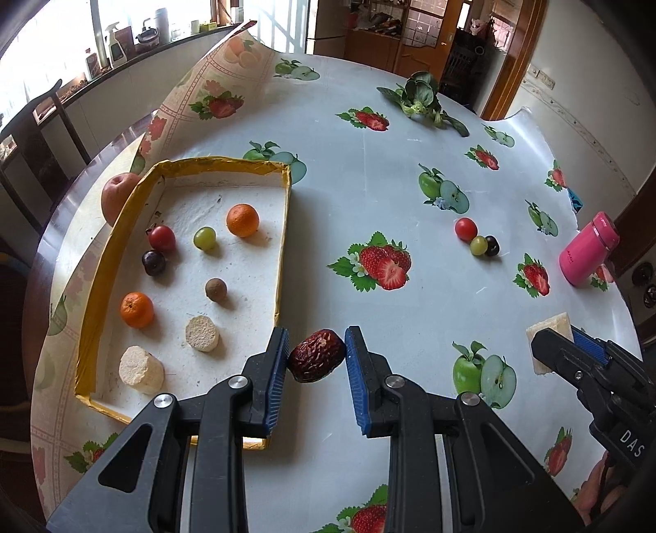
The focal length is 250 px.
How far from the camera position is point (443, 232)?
0.302m

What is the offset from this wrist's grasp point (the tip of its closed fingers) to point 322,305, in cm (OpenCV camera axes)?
(0.6, 0.0, 11.1)

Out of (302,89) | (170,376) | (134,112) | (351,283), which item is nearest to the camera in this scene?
(170,376)

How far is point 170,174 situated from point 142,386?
0.256 m

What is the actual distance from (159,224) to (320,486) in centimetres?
32.9

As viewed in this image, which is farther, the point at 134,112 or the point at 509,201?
the point at 134,112

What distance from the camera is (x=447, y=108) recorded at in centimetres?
43.6

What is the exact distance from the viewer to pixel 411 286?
0.259 m

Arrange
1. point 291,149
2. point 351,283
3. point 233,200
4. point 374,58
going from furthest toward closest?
1. point 374,58
2. point 291,149
3. point 233,200
4. point 351,283

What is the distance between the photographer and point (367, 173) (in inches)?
12.92

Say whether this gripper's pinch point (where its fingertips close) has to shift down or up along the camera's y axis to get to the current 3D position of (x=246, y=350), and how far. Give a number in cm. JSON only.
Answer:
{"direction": "down", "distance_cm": 3.7}

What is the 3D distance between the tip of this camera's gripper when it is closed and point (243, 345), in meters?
0.109

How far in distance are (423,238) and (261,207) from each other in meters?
0.203

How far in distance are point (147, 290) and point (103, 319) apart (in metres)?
0.061

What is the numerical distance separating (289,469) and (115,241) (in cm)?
28.1

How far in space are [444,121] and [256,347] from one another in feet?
1.793

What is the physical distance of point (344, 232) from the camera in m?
0.287

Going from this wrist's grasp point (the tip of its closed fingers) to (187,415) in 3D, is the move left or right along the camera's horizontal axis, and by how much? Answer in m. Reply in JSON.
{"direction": "left", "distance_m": 0.041}

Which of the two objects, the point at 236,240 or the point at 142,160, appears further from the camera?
the point at 142,160

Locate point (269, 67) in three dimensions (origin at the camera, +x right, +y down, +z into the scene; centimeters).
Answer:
(-9.3, -40.7, 38.3)

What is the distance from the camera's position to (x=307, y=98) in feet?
1.209

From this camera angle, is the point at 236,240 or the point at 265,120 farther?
the point at 265,120

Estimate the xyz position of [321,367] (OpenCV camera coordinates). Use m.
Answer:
(0.003, 0.045, 0.108)

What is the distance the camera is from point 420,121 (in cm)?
40.4

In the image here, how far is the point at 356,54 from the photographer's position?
1.451 m

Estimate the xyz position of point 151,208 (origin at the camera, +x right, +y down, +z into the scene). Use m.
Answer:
(-0.212, -0.079, 0.272)

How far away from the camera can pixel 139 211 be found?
247 mm
